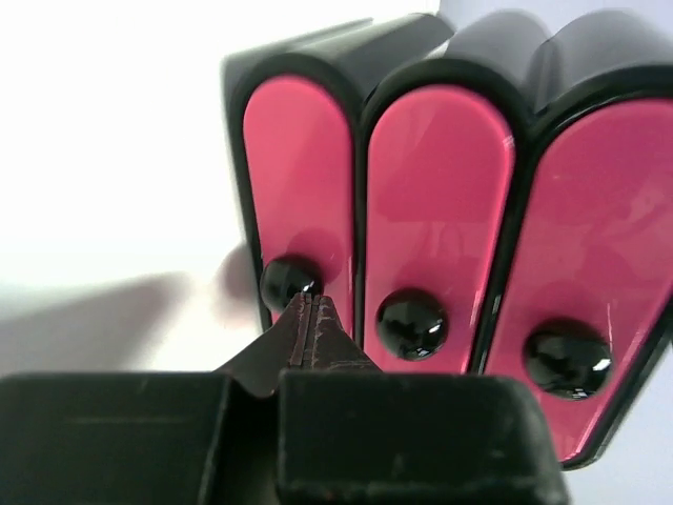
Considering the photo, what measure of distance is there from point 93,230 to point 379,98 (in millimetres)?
105

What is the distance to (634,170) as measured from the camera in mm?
120

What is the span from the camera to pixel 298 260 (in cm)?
19.5

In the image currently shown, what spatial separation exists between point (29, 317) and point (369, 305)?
0.129m

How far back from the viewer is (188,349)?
0.186 metres

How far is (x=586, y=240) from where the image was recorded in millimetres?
136

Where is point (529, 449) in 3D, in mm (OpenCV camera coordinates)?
(15, 14, 30)

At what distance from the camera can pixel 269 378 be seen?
7.6 centimetres

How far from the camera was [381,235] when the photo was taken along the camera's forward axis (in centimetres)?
16.9

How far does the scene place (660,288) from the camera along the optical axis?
0.440 ft

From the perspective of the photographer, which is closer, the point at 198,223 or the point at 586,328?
the point at 586,328

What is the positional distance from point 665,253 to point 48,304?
0.620 feet

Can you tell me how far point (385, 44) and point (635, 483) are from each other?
2.410ft

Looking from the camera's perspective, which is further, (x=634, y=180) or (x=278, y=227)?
(x=278, y=227)

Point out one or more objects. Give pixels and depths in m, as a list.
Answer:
- end drawer (300,168): 0.172 m

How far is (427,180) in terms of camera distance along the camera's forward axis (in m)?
0.149

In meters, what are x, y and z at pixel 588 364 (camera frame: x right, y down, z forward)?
(0.093, 0.039, 0.147)

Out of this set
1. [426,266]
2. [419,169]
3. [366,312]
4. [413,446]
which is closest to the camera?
[413,446]
